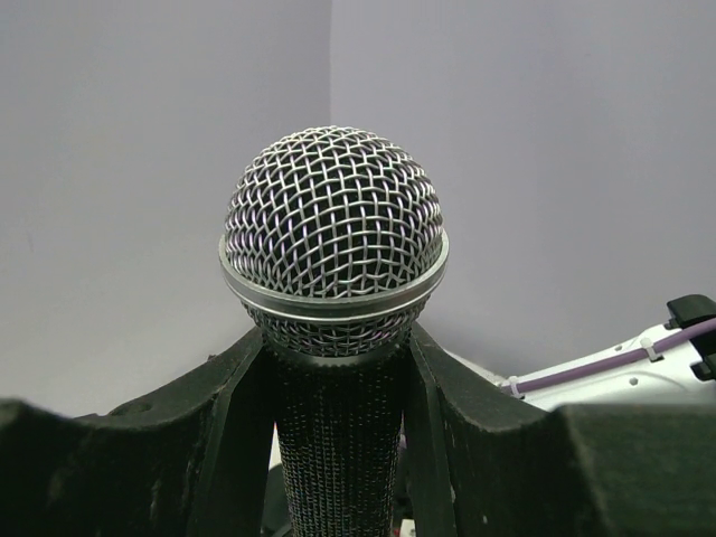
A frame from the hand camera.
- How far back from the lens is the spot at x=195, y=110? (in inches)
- The spot at x=195, y=110 sits about 23.7 inches away.
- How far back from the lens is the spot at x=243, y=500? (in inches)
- The spot at x=243, y=500 sits about 3.9 inches away.
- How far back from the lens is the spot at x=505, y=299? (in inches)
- The spot at x=505, y=299 sits about 30.9 inches away.
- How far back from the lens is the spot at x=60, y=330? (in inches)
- The spot at x=60, y=330 sits about 22.1 inches away.
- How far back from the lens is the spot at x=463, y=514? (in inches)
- The spot at x=463, y=514 sits about 2.7 inches away.
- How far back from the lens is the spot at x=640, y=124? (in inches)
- The spot at x=640, y=124 sits about 22.2 inches away.
